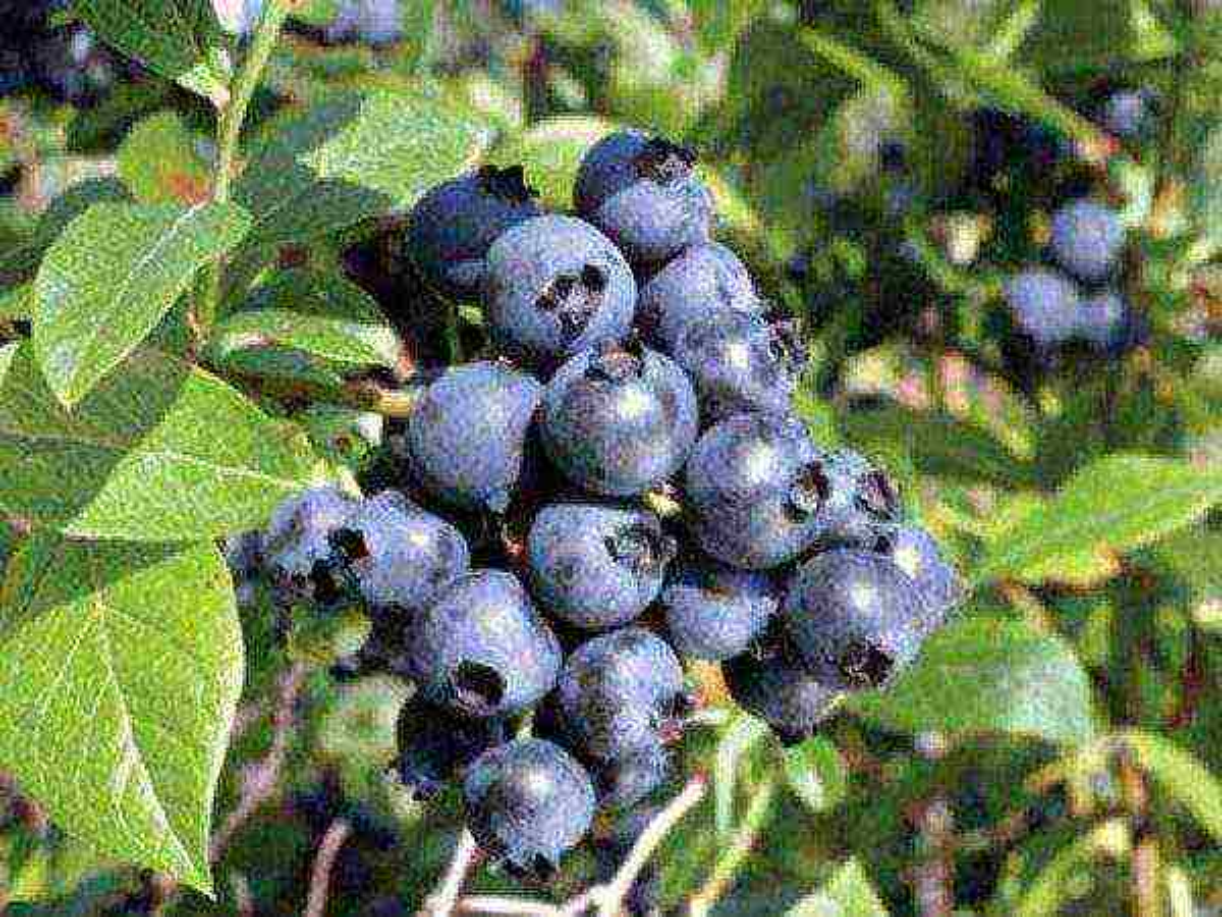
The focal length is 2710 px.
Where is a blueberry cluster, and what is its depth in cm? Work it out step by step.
Location: (605, 512)
Edges: (550, 873), (624, 133)
Apparent span = √((624 − 550)² + (873 − 133)²) = 744 px
True span ≈ 6.6 cm
Distance from the camera = focal length × true span / apparent span = 2710 × 6.6 / 744 = 24.0 cm
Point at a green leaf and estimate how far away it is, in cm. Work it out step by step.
Location: (353, 162)
Edges: (243, 204), (473, 119)
Apparent span = √((473 − 243)² + (204 − 119)²) = 245 px
True span ≈ 2.5 cm
Distance from the camera = focal length × true span / apparent span = 2710 × 2.5 / 245 = 27.7 cm
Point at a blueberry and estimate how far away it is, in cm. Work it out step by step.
Location: (481, 649)
Edges: (404, 638), (559, 659)
Apparent span = √((559 − 404)² + (659 − 638)²) = 156 px
True span ≈ 1.4 cm
Distance from the camera = focal length × true span / apparent span = 2710 × 1.4 / 156 = 24.3 cm
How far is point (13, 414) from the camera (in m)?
0.242
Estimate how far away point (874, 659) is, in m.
0.239
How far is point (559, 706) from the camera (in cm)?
24.3
